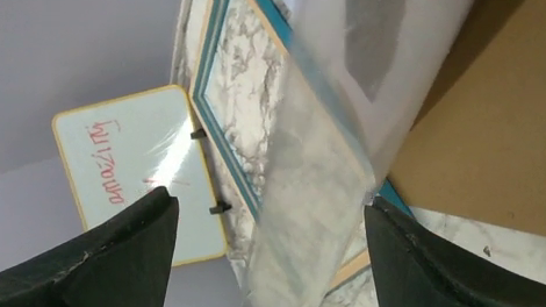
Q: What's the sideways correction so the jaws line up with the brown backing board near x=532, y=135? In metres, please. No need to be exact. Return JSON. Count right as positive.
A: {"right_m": 0.19}
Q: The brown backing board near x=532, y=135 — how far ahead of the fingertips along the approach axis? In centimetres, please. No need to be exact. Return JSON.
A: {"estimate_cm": 14}
